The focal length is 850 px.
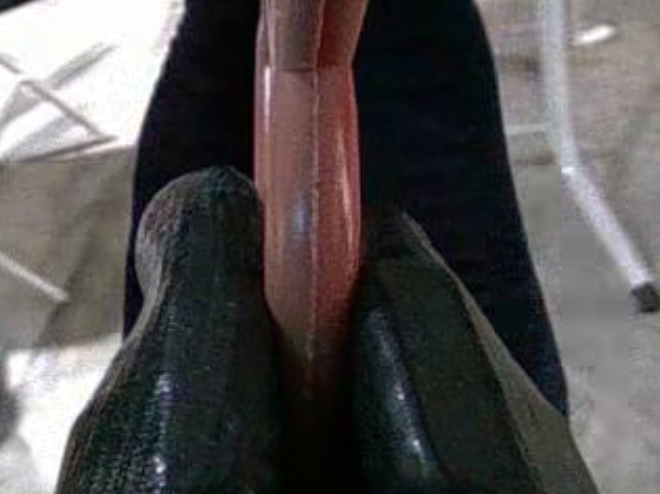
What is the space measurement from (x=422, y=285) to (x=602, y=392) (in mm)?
957

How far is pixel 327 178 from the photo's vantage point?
0.074m

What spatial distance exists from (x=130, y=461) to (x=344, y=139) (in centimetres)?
3.4

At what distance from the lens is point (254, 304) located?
2.75 inches

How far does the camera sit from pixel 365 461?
64mm

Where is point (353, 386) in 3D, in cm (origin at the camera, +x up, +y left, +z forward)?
(-1.1, -0.2, 6.9)

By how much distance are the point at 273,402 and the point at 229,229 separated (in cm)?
2.0

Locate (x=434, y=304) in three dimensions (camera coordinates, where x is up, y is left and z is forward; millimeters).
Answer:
(-5, -8, 71)

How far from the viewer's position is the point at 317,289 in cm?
7.2

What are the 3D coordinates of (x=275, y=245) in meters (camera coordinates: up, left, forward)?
(0.000, 0.005, 0.073)

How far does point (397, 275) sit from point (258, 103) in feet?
0.068

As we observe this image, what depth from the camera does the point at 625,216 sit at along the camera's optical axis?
3.767 ft

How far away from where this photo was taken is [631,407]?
956 mm

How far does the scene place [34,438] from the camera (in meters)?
1.076

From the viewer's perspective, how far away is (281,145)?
0.076 metres

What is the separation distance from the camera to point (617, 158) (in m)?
1.232
